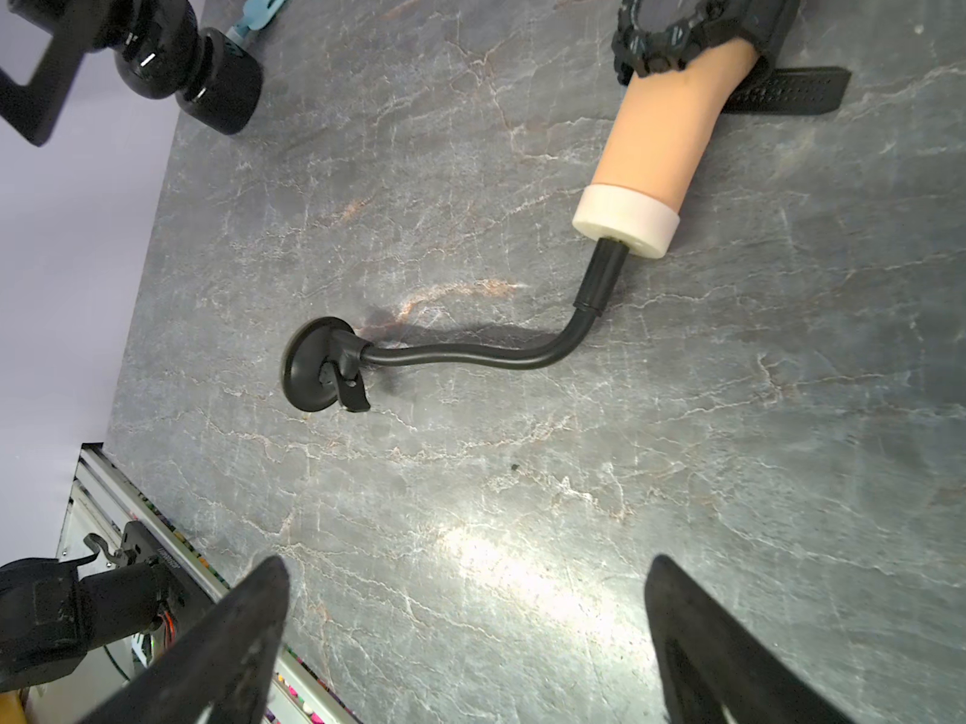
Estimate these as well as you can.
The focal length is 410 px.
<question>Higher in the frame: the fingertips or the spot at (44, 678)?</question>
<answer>the fingertips</answer>
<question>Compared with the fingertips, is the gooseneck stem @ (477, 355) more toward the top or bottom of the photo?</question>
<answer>top</answer>
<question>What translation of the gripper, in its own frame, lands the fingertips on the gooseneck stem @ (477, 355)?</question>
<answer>0.7 cm to the right, then 2.4 cm down, then 15.8 cm forward</answer>
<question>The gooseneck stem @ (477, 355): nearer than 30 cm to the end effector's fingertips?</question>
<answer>yes</answer>
